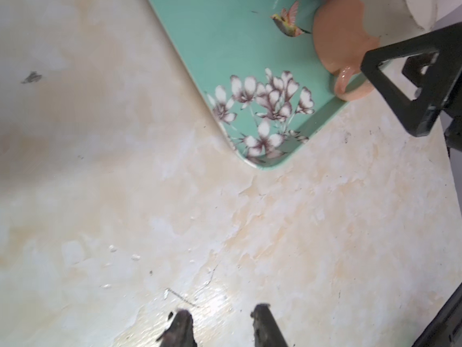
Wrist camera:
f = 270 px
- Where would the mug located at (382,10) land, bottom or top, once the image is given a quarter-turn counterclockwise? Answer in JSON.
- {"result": "top"}
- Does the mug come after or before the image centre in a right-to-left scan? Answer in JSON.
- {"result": "before"}
